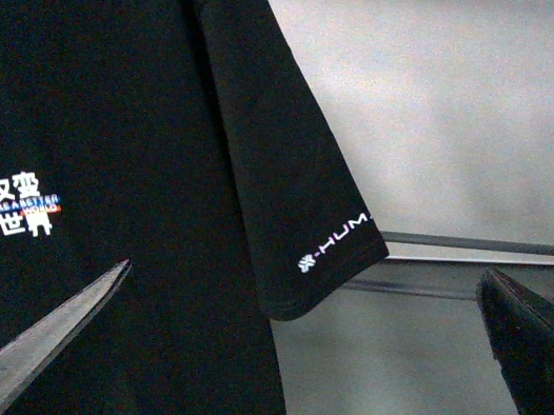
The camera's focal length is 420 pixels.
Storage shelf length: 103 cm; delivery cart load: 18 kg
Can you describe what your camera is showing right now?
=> A black garment with a short sleeve fills the left and middle of my view, with white printing on its front and near the sleeve's edge. Behind it is a pale grey background crossed by a horizontal strip. The tips of my gripper show at the lower left and the right edge.
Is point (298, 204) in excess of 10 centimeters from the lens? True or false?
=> true
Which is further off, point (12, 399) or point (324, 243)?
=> point (324, 243)
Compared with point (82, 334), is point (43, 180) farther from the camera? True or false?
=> true
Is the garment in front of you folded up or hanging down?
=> Hanging down
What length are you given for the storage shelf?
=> The storage shelf is 103 cm long.
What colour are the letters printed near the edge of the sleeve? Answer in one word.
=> White
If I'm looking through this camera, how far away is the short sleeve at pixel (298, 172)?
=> ~28 centimeters
